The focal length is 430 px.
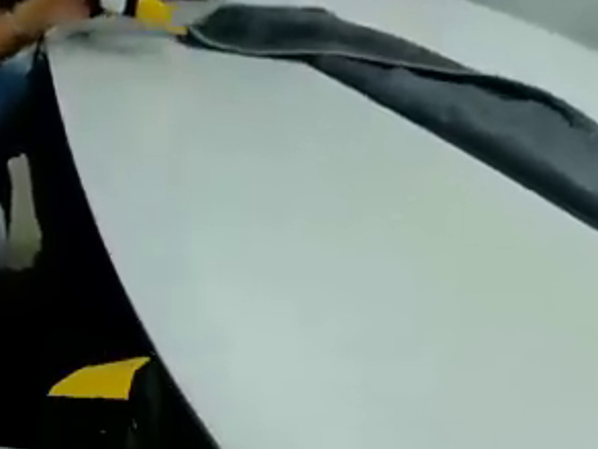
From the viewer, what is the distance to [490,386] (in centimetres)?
16.5

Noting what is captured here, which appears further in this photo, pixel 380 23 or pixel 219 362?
pixel 380 23

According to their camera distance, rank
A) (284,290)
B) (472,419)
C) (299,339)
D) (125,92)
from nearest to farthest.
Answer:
(472,419)
(299,339)
(284,290)
(125,92)

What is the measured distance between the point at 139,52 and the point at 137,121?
7.23 inches

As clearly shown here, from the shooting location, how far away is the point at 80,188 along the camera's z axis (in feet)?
0.830

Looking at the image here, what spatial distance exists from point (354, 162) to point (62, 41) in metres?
0.442

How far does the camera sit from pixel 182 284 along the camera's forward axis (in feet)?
0.660

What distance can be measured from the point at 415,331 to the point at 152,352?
118 mm

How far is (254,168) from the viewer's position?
0.933 feet

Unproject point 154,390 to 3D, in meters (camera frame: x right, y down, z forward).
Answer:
(-0.040, 0.044, 0.105)

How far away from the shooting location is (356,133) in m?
0.337

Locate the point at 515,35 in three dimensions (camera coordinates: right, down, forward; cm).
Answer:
(46.3, -41.3, 79.2)

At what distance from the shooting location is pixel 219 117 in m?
0.336

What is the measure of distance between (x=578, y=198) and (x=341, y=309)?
0.673 ft

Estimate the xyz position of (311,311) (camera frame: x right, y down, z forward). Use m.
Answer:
(0.005, 0.040, 0.196)

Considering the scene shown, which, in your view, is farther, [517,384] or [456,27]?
[456,27]

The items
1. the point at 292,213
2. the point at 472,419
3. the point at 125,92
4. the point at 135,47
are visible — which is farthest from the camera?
the point at 135,47

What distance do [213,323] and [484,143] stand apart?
253 millimetres

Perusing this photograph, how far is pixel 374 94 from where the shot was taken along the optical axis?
1.281 ft

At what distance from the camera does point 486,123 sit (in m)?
0.335

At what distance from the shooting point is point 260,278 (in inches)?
8.25

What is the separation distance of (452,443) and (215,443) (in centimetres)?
8.8
